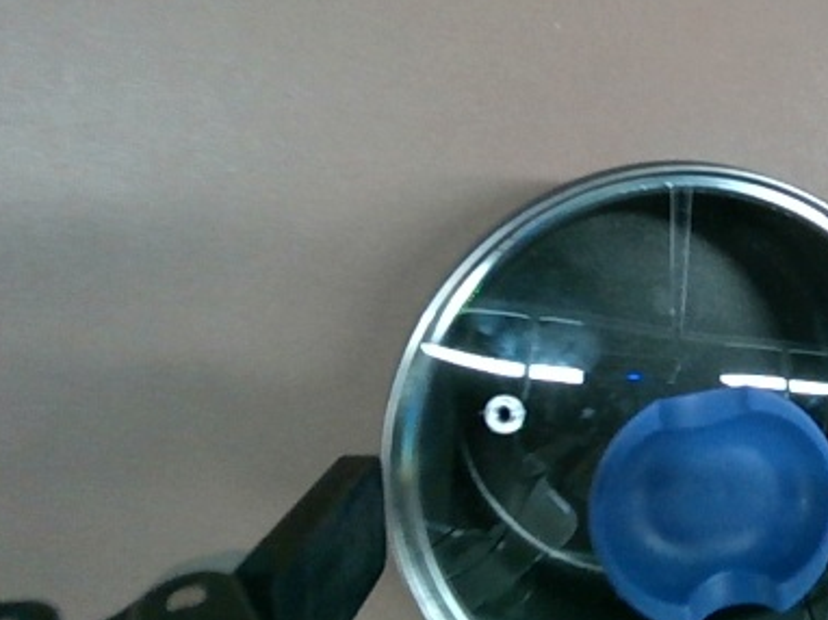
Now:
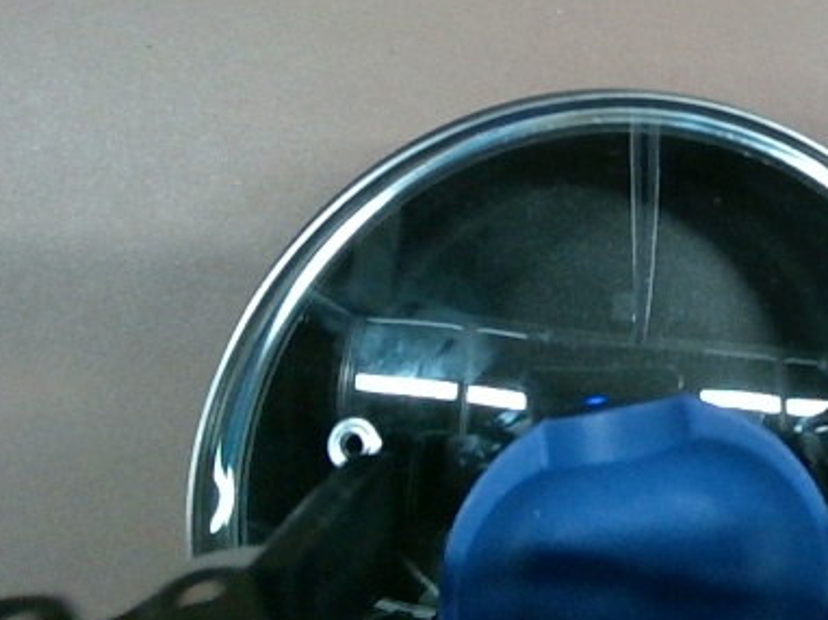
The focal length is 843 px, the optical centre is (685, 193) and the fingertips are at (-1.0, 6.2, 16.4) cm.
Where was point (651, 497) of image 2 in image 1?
[725, 451]
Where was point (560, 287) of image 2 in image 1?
[612, 289]
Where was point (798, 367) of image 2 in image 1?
[799, 356]
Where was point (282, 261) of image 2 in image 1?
[444, 288]
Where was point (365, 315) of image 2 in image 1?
[480, 315]
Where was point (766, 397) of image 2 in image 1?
[774, 379]
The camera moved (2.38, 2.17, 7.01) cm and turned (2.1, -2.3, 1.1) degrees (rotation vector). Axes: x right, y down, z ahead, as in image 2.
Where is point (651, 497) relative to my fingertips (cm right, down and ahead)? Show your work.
Match in image 1: (725, 451)
Lens distortion: small
Without the rotation = (725, 451) rotated by (-2.1, 2.3, -1.1) degrees = (765, 485)
Parallax in x = 765 - 651 = 114 px
Pixels from centre = 765 - 685 = 80 px
Depth = (focal length × move right - pixels from centre × move ahead) / parallax = (843 × 2.38 - 80 × 7.01) / 114 = (2006.34 - 560.8) / 114 = 1445.54 / 114 = 12.7 cm
Right of the camera = (x - centre x) × depth / focal length = (651 - 685) × 12.7 / 843 = -0.5 cm
Down from the camera = (y - centre y) × depth / focal length = (497 - 193) × 12.7 / 843 = 4.6 cm
Offset = (right, down, depth) - fingertips = (-0.5, 4.6, 12.7) - (-1.0, 6.2, 16.4) = (0.5, -1.6, -3.7) cm
If I closed now, would that point be between the fingertips? no
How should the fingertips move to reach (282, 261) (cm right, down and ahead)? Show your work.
Match in image 1: (444, 288)
Lens distortion: small
Without the rotation = (444, 288) rotated by (-2.1, 2.3, -1.1) degrees = (481, 323)
Parallax in x = 481 - 282 = 199 px
Pixels from centre = 481 - 685 = -204 px
Depth = (focal length × move right - pixels from centre × move ahead) / parallax = (843 × 2.38 - (-204) × 7.01) / 199 = (2006.34 - (-1430.04)) / 199 = 3436.38 / 199 = 17.3 cm
Right of the camera = (x - centre x) × depth / focal length = (282 - 685) × 17.3 / 843 = -8.3 cm
Down from the camera = (y - centre y) × depth / focal length = (261 - 193) × 17.3 / 843 = 1.4 cm
Offset = (right, down, depth) - fingertips = (-8.3, 1.4, 17.3) - (-1.0, 6.2, 16.4) = (-7.3, -4.8, 0.9) cm
If I closed now, would that point be between the fingertips? no
